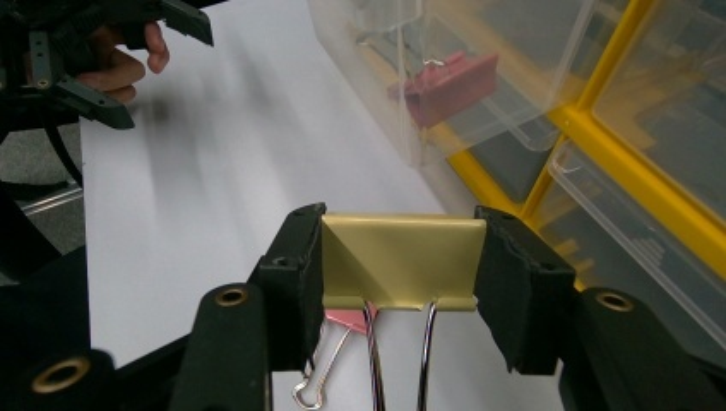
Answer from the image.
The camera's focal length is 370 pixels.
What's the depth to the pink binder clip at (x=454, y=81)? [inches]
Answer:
4.9 in or so.
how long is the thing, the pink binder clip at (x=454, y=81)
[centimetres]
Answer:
3.3 cm end to end.
